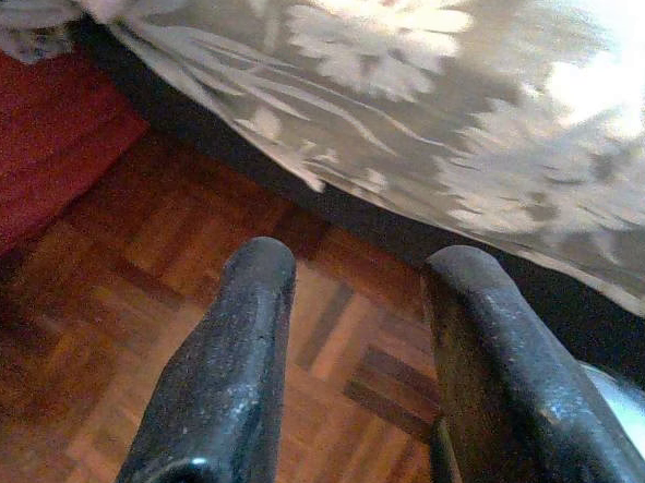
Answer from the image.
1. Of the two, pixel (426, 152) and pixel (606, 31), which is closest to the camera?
pixel (606, 31)
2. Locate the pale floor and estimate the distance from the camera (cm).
not in this picture
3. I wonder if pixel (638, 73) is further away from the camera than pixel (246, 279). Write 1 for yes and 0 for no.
1
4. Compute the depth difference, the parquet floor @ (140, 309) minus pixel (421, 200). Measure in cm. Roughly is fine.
roughly 30cm
